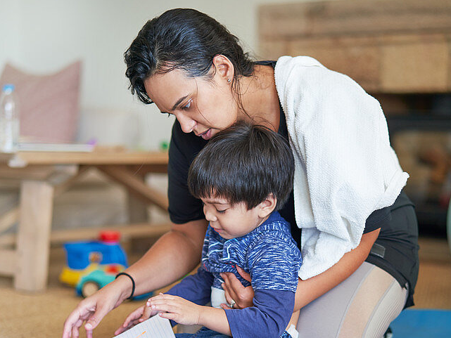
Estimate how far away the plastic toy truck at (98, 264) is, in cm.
226.6
